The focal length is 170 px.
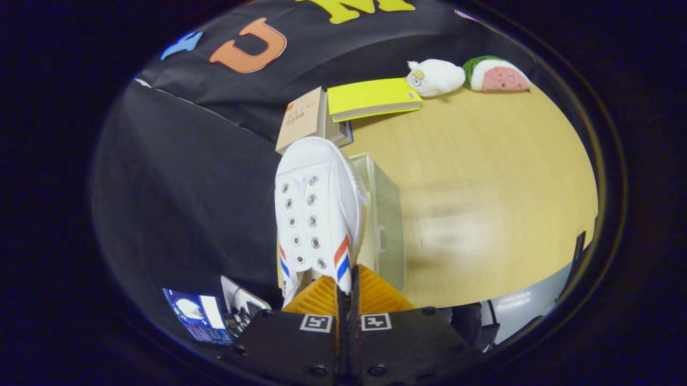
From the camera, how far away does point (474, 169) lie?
0.990 feet

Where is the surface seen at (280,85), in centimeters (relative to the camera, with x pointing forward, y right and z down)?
(55.4, -29.5, -55.9)

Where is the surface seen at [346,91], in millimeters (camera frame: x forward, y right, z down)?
(432, -5, -367)

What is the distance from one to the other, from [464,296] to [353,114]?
56.6 cm

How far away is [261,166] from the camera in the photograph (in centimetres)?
88.4

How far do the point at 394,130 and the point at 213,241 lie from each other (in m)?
0.971

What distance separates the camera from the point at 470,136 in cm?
32.0

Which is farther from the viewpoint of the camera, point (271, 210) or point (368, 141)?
point (271, 210)

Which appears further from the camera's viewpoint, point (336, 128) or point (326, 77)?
point (326, 77)

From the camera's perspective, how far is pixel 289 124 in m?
0.504

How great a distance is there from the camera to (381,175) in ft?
0.929

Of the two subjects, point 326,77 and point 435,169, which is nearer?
point 435,169

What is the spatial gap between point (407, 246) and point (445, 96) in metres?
0.515

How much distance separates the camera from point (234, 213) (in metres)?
0.763

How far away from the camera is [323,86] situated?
584 mm

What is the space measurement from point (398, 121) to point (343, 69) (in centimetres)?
37.5

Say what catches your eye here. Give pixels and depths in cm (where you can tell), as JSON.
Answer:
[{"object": "clear storage box", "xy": [388, 214]}, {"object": "white shoe", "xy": [316, 209]}, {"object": "worktop", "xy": [483, 177], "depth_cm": 28.6}]

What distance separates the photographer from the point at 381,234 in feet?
0.759
